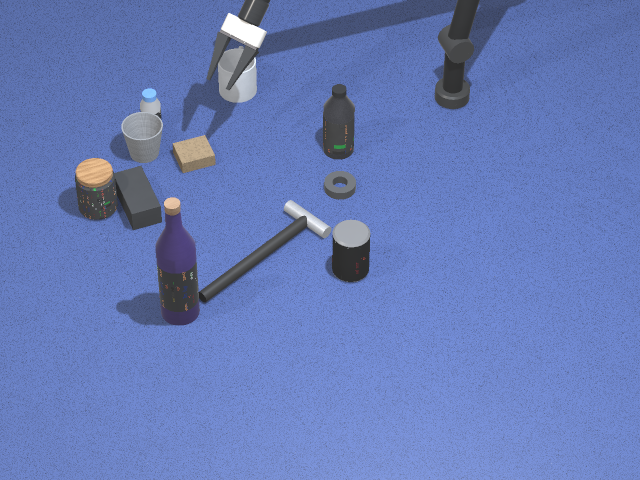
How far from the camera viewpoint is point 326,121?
3.883 meters

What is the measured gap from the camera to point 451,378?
3.538 meters

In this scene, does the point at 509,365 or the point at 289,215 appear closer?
the point at 509,365

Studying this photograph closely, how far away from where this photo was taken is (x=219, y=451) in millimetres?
3418

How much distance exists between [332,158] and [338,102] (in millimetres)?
148

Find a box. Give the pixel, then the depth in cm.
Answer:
(137, 198), 379.6 cm

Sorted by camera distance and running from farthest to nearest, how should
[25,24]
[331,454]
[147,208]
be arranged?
1. [25,24]
2. [147,208]
3. [331,454]

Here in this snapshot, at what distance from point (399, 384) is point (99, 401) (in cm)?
56.5

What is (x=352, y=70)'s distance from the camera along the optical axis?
4.141m

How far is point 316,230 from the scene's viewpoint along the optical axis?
3780 millimetres

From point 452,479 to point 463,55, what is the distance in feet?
3.305

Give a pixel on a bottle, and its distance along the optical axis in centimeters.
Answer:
[338, 124], 387.2 centimeters

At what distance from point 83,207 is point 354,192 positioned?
0.560 metres

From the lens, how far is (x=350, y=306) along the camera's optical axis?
12.014 ft

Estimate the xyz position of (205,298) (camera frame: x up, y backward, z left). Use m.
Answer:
(-0.115, -3.651, 0.224)

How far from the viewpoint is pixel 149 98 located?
12.868ft

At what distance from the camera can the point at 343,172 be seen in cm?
389.2

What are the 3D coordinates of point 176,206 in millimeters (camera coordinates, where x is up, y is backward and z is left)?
(62, -3428, 264)

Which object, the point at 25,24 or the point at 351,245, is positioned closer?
the point at 351,245
